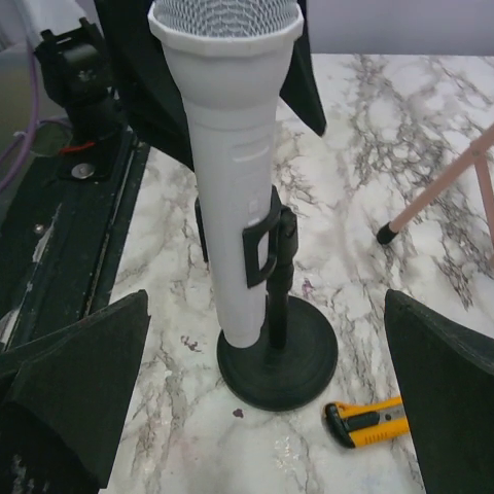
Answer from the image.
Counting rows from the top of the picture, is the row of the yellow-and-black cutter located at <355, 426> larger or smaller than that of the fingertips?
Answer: Larger
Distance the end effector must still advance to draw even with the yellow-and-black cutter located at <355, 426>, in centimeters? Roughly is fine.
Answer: 2 centimeters
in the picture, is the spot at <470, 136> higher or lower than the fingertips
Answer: Higher
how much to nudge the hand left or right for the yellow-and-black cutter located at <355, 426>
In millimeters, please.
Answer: Right: 68 millimeters
